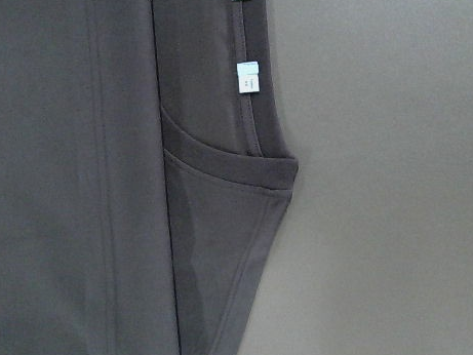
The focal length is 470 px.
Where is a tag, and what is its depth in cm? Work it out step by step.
Position in the image: (247, 70)
Endpoints: (247, 61), (248, 92)
Span in pixels = sqrt((248 - 247)^2 + (92 - 61)^2) = 31 px
True span ≈ 1.9 cm
Depth = focal length * true span / span in pixels = 470 * 1.9 / 31 = 28.8 cm
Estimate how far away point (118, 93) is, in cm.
31.1
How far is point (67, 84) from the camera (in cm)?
32.0
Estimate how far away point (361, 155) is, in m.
0.275
